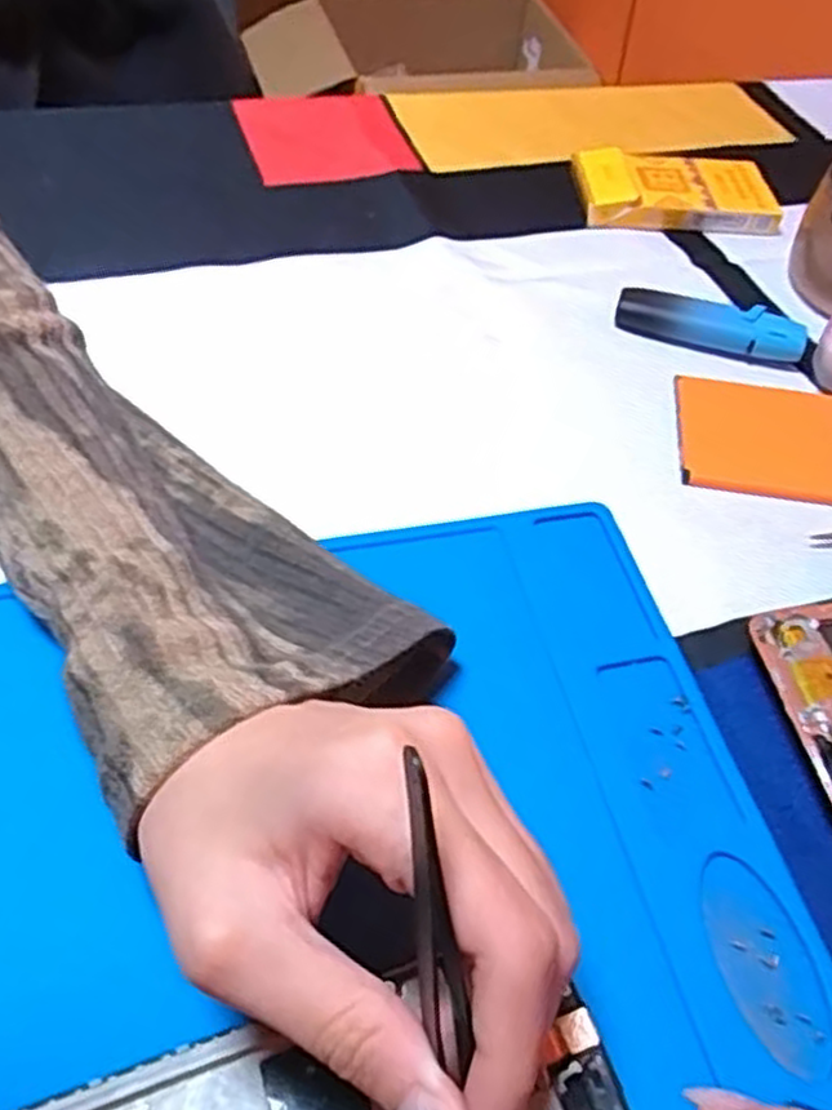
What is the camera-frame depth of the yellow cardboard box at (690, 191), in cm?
48.1
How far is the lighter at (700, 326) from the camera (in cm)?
40.5
